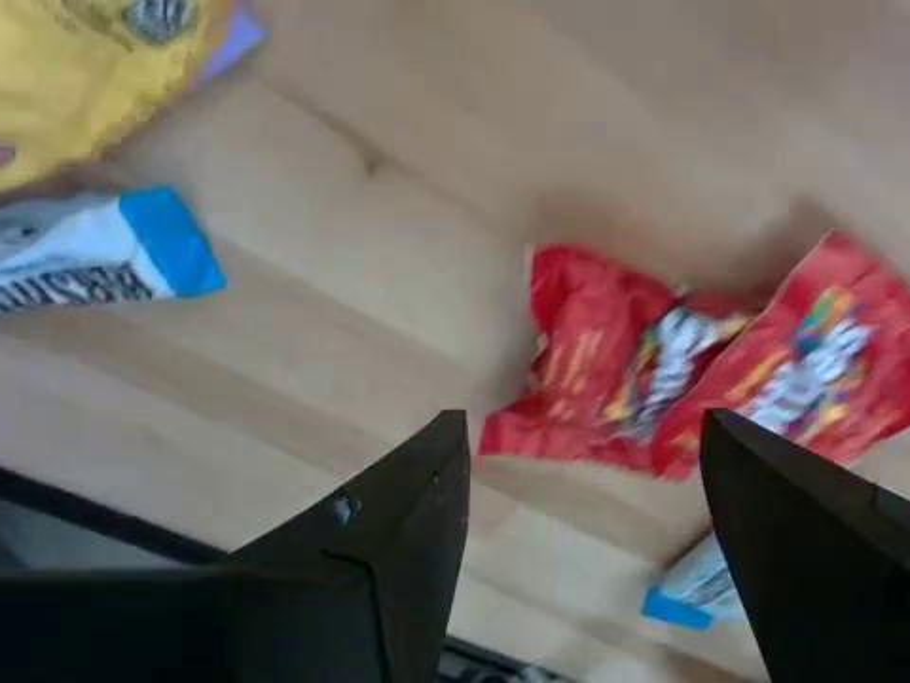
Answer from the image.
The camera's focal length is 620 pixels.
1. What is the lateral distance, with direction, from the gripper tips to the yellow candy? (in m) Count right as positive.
-0.109
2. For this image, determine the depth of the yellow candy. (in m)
0.126
